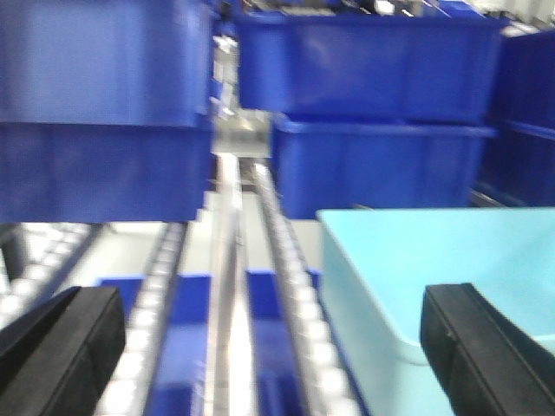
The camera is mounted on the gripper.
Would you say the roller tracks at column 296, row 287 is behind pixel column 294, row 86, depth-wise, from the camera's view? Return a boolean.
false
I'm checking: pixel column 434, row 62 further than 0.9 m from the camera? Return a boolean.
false
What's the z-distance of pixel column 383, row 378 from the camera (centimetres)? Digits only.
30.7
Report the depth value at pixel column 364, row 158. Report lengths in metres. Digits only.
0.702
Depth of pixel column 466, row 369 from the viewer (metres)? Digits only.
0.088
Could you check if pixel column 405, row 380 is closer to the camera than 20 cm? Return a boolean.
false
